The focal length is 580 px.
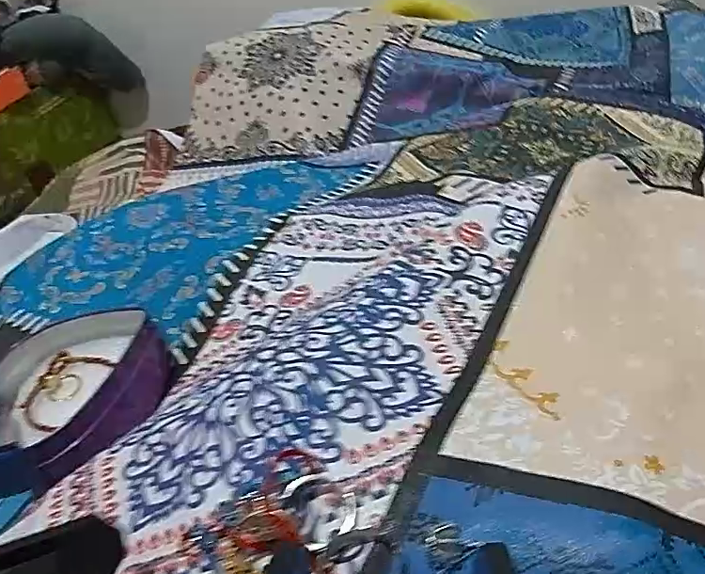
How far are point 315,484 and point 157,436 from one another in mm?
64

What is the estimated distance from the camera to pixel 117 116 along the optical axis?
177.9cm

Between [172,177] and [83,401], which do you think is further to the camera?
[172,177]

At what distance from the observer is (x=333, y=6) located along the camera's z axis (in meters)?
1.414

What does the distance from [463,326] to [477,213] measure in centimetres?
6.7

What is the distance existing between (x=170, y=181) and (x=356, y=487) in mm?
577

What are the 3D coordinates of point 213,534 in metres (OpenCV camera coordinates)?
(-0.040, 0.068, 0.151)

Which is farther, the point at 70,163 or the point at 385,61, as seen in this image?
the point at 70,163

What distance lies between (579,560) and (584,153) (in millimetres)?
338

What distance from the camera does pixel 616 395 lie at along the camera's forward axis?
0.160m

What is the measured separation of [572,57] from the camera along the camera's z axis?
0.644 m

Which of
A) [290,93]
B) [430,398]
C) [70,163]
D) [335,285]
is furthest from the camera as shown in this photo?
[70,163]

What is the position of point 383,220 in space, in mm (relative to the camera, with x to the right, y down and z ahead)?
(17, -37, 324)

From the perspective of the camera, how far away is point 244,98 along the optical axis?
2.094 feet

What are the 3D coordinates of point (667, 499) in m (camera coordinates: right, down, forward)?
(0.082, 0.051, 0.126)

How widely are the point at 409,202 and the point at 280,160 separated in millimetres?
294

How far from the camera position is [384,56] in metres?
0.632

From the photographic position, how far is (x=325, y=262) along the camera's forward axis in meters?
0.313

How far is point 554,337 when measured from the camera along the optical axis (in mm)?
188

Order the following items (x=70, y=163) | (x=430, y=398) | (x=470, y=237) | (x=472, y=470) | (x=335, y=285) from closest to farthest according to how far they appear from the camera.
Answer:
(x=472, y=470), (x=430, y=398), (x=470, y=237), (x=335, y=285), (x=70, y=163)

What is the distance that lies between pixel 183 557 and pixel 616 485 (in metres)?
0.121

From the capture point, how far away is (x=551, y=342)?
0.186 m

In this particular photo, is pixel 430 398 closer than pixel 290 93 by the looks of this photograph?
Yes
